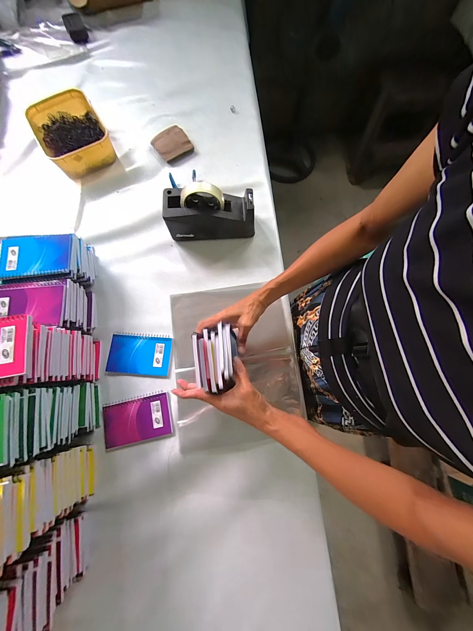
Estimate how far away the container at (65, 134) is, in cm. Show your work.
Opposite edges: (52, 95), (90, 174)
Actual size: about 22.8 cm
Apparent size = sqrt((90 - 52)^2 + (174 - 95)^2) = 88 px
Focal length: about 230 px
Distance from the camera = focal length * actual size / apparent size = 230 * 22.8 / 88 = 59.6 cm
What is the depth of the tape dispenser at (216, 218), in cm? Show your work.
Opposite edges: (162, 215), (254, 211)
Actual size: about 20.8 cm
Apparent size = sqrt((254 - 162)^2 + (215 - 211)^2) = 92 px
Distance from the camera = focal length * actual size / apparent size = 230 * 20.8 / 92 = 52.0 cm
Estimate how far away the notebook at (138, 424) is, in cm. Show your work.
Opposite edges: (103, 429), (171, 413)
Actual size: about 14.1 cm
Apparent size = sqrt((171 - 103)^2 + (429 - 413)^2) = 70 px
Distance from the camera = focal length * actual size / apparent size = 230 * 14.1 / 70 = 46.3 cm
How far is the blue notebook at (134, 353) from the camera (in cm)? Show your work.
Opposite edges: (108, 353), (171, 357)
Actual size: about 13.6 cm
Apparent size = sqrt((171 - 108)^2 + (357 - 353)^2) = 63 px
Distance from the camera = focal length * actual size / apparent size = 230 * 13.6 / 63 = 49.7 cm
